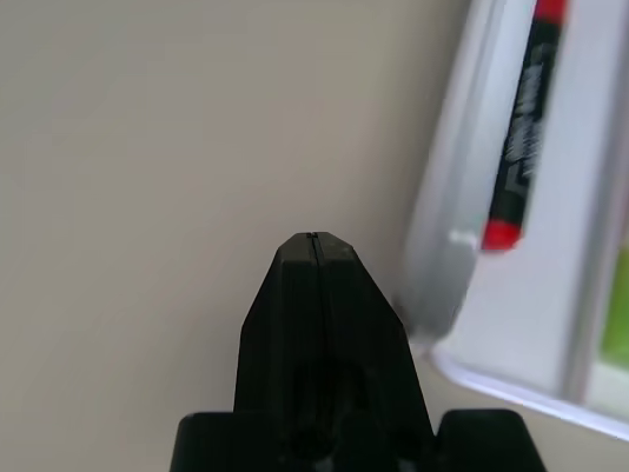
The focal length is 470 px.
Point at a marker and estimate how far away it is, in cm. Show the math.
Pixel: (520, 154)
Edge pixels: (513, 106), (543, 112)
Span in the image = √((543 − 513)² + (112 − 106)²) = 31 px
Physical span ≈ 1.1 cm
Distance from the camera = focal length × physical span ÷ span in the image = 470 × 1.1 ÷ 31 = 16.7 cm
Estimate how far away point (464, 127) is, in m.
0.17
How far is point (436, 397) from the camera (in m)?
0.15
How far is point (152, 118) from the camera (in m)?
0.23
